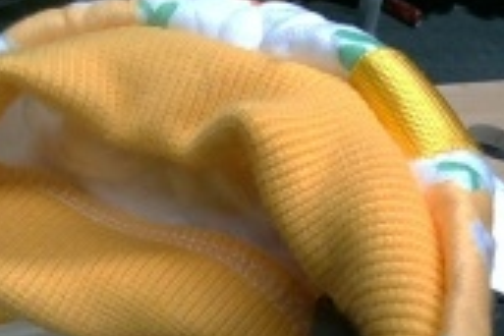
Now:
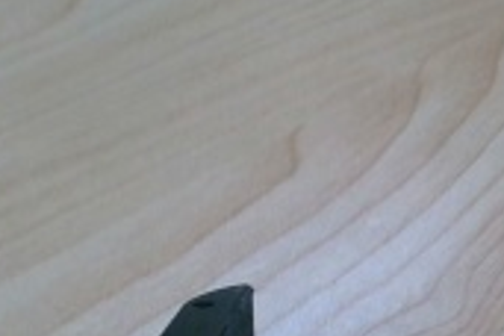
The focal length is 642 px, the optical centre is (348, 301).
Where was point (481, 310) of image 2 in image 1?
out of view
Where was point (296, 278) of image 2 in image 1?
out of view
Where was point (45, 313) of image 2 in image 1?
out of view
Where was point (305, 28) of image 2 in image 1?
out of view
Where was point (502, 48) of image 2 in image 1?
out of view
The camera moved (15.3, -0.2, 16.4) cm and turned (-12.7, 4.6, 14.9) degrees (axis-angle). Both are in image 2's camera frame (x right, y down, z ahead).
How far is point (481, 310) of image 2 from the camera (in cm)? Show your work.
In image 1: out of view, so can't triangulate
Depth by eye ≈ 16.3 cm
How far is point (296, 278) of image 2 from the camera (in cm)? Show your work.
In image 1: out of view, so can't triangulate
Depth by eye ≈ 16.2 cm
